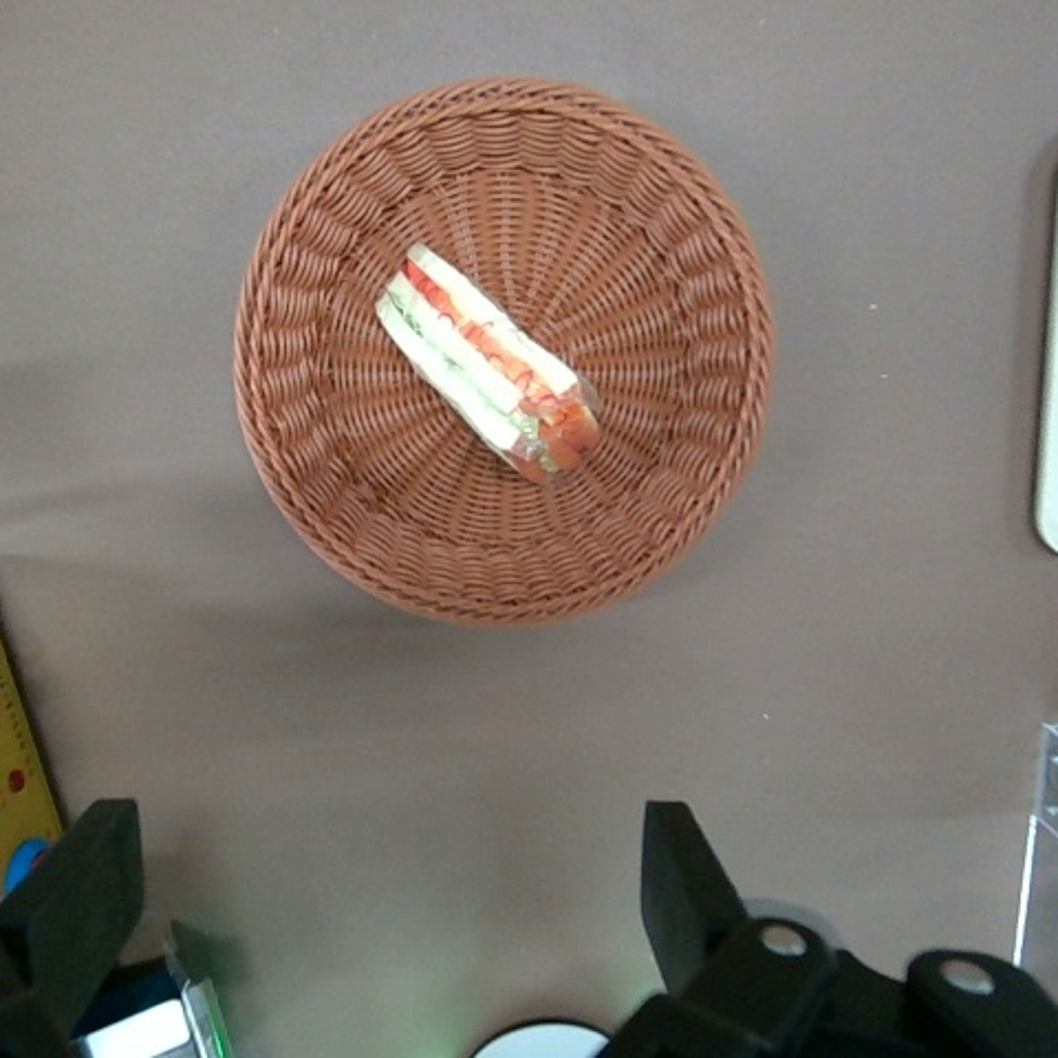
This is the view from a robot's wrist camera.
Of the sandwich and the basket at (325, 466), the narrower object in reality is the sandwich.
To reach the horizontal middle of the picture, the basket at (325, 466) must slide right.
